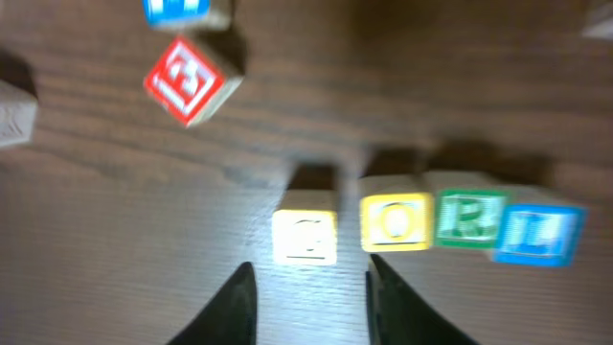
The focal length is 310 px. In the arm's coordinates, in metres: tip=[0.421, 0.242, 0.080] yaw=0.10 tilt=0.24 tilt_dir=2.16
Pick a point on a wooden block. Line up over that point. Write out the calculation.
Wooden block: pixel (305, 215)
Spot straight below the gripper: (317, 215)
Offset right in the image ≈ -0.006 m
Offset up in the image ≈ 0.000 m
Image right, in the arm's axes = (cos(yaw), sin(yaw)) = (cos(0.10), sin(0.10)) = (0.995, 0.100)
Image up, in the arm's axes = (-sin(yaw), cos(yaw)) = (-0.100, 0.995)
Move = offset right × image right + offset up × image up = -0.006 × (0.995, 0.100) + 0.000 × (-0.100, 0.995) = (-0.006, -0.001) m
Target = tip + move = (0.421, 0.242) + (-0.006, -0.001) = (0.415, 0.241) m
Distance to move = √((-0.006)² + (-0.001)²) = 0.006 m
Lined up already (within 0.02 m)? 0.006 < 0.02, so yes
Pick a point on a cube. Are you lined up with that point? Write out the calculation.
Cube: pixel (173, 14)
Spot straight below the gripper: (317, 215)
Offset right in the image ≈ -0.064 m
Offset up in the image ≈ 0.092 m
Image right, in the arm's axes = (cos(yaw), sin(yaw)) = (cos(0.10), sin(0.10)) = (0.995, 0.100)
Image up, in the arm's axes = (-sin(yaw), cos(yaw)) = (-0.100, 0.995)
Move = offset right × image right + offset up × image up = -0.064 × (0.995, 0.100) + 0.092 × (-0.100, 0.995) = (-0.073, 0.085) m
Target = tip + move = (0.421, 0.242) + (-0.073, 0.085) = (0.348, 0.327) m
Distance to move = √((-0.073)² + 0.085²) = 0.112 m
Lined up (within 0.02 m)? 0.112 ≥ 0.02, so no
